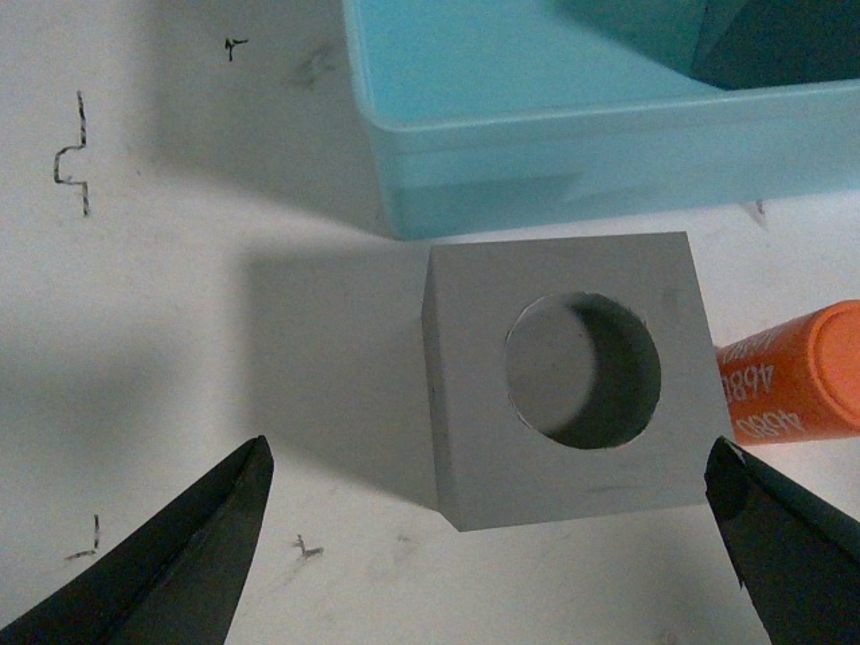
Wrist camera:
Before grasping the blue box seen at (x=595, y=88), should you move the gripper right? yes
Is the orange cylinder seen at (x=793, y=375) positioned to the left or right of the gripper in this frame? right
Report the distance the blue box seen at (x=595, y=88) lies ahead of the fingertips along the gripper's heading. Report lengths in cm. No need to be exact. 24 centimetres
i need the depth for the orange cylinder seen at (x=793, y=375)
Report lengths in cm. No need to be exact. 18 centimetres
